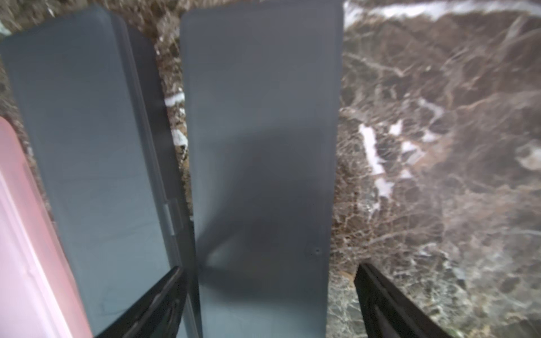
The camera sees the surface at [95, 306] at a depth of 115 mm.
As for the surface at [153, 324] and the surface at [298, 293], the farther away is the surface at [298, 293].
Comparing how far the surface at [401, 186] and the surface at [241, 40] are from the camera, the farther is the surface at [401, 186].
